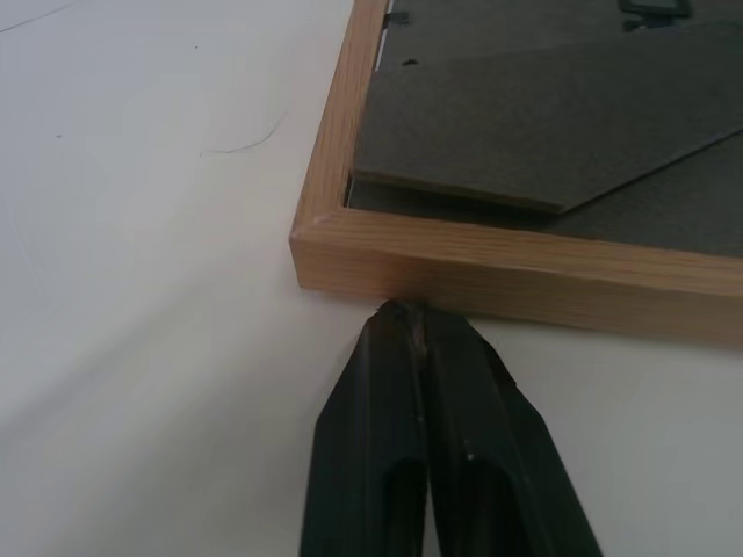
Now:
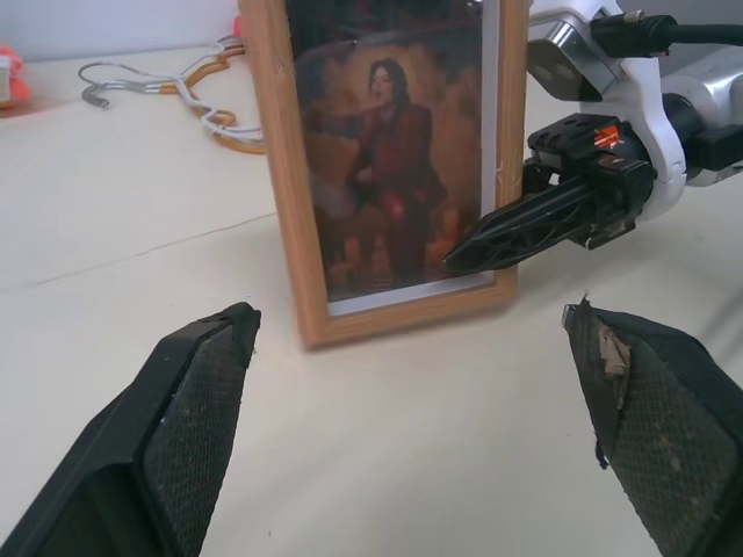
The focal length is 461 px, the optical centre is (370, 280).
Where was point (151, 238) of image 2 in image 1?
out of view
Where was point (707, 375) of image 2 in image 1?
on the gripper
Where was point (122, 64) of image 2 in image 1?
out of view
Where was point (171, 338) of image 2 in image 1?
on the gripper
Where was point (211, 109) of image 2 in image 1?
out of view
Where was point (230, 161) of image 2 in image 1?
out of view
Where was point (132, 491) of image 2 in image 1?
on the gripper
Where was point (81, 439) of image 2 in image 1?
on the gripper
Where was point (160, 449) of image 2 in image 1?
on the gripper
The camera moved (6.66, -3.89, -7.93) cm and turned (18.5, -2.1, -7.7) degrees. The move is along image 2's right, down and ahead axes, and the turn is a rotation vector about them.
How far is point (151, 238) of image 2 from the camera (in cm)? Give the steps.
Same point in image 1: out of view, so can't triangulate
Depth ~ 27.0 cm
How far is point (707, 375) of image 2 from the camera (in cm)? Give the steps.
Same point in image 1: it moves with the camera, so can't triangulate
Depth ~ 6.5 cm
